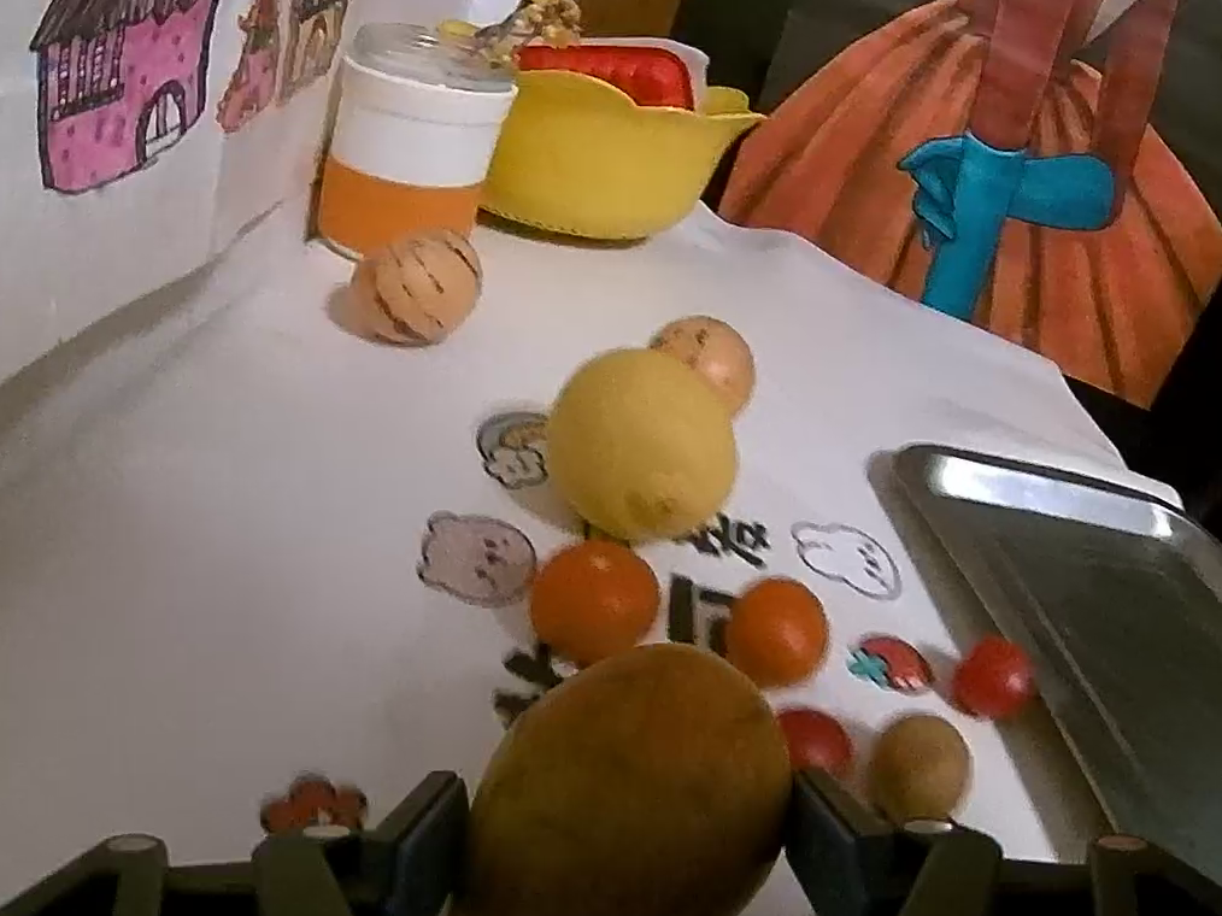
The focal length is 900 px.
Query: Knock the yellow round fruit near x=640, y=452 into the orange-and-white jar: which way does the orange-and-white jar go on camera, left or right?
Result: left
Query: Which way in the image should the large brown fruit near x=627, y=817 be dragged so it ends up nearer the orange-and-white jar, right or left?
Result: left
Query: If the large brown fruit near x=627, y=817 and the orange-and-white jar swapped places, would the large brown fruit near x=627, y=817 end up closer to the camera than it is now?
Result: no
